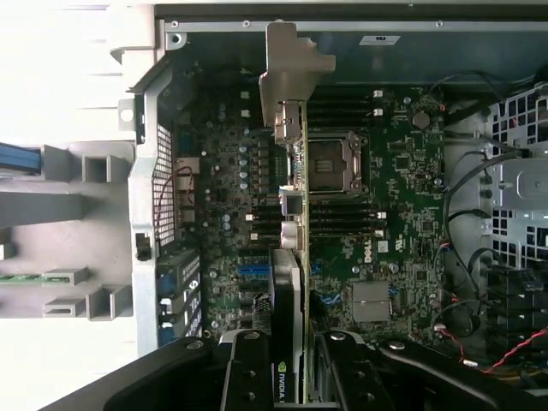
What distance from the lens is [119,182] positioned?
1.304 feet

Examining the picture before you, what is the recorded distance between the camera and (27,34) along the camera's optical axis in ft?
1.294

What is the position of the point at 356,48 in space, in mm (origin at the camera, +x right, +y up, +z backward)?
(73, 140, -292)

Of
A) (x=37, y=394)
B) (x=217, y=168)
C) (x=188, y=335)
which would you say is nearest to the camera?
(x=188, y=335)

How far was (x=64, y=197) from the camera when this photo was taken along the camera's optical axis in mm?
366

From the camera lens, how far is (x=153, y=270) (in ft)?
0.778

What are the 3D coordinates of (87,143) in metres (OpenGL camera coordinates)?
(-0.219, 0.078, -0.396)

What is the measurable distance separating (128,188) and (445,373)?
1.268 ft

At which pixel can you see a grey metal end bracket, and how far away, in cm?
[291,60], 12.3 cm

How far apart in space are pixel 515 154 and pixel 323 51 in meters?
0.213

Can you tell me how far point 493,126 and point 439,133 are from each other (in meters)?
0.071

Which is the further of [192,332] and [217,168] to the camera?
[217,168]

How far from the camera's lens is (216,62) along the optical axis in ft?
1.021

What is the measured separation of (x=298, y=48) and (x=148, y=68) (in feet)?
0.500

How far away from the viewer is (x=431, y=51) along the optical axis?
0.297m

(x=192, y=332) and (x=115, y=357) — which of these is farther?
(x=115, y=357)

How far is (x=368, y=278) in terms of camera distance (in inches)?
15.52

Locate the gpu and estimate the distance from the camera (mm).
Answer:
[287,290], 133 mm

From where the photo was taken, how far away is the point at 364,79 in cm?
36.9

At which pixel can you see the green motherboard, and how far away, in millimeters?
[402,188], 392 millimeters
